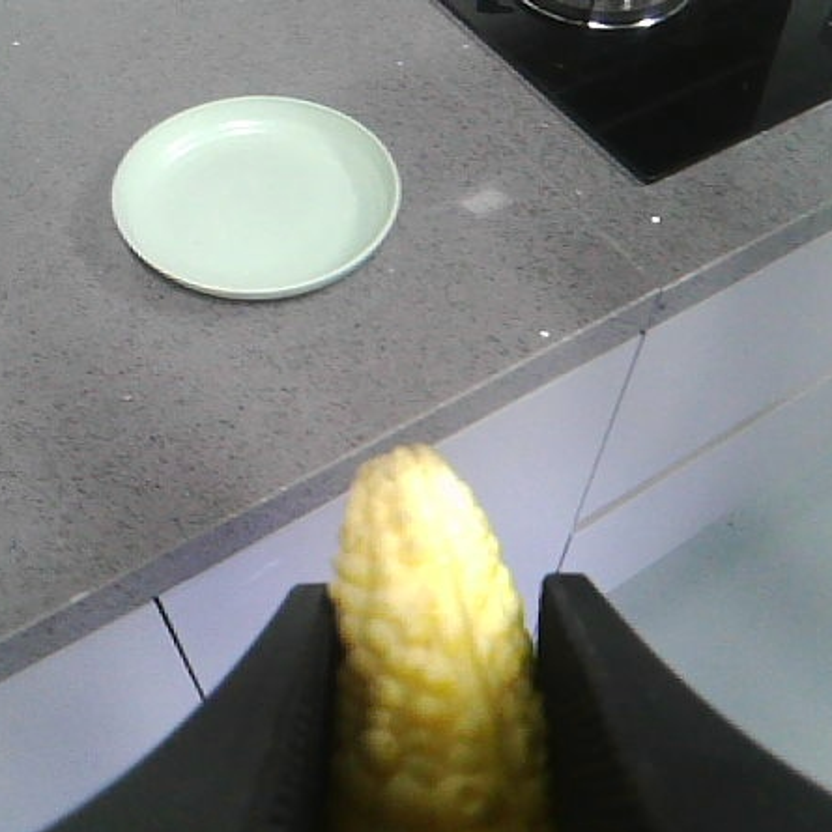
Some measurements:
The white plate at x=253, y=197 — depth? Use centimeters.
65.9 centimeters
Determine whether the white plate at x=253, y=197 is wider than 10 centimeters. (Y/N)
Y
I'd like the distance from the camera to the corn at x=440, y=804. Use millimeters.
106 millimeters
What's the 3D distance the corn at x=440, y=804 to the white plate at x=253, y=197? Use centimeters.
60.1 centimeters
